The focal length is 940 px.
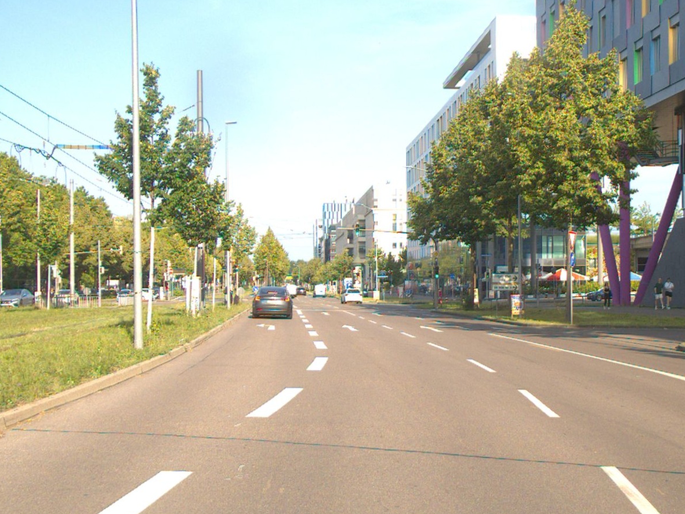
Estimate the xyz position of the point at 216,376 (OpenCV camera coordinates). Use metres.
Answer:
(-1.94, 1.75, 14.50)

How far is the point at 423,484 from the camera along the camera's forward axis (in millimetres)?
6780

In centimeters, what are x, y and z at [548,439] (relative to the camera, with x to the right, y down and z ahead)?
(194, 163, 867)

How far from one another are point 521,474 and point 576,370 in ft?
31.5

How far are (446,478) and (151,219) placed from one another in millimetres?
18012

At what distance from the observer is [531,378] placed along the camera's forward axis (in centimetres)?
1469

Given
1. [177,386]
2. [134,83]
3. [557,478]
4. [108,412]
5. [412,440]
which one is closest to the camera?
[557,478]

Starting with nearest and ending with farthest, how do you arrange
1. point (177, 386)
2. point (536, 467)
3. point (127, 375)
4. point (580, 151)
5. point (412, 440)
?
point (536, 467), point (412, 440), point (177, 386), point (127, 375), point (580, 151)

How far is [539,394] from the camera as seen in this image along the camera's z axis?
40.9 ft

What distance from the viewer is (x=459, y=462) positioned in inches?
302

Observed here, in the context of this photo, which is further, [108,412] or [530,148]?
[530,148]

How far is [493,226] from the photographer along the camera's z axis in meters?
58.2

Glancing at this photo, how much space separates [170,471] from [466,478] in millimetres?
2286

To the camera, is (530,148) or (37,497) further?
(530,148)

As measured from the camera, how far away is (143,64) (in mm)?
23679

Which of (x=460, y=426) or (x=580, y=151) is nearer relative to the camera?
(x=460, y=426)

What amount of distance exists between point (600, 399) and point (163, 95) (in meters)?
15.1

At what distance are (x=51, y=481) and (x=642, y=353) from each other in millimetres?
16614

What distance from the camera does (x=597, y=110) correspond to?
38.2m

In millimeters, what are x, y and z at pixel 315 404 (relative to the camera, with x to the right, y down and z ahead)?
(-325, 1680, 11202)

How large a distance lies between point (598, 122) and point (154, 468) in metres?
31.3

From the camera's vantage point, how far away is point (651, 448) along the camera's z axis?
8.28 m

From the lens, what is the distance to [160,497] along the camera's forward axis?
20.9 ft
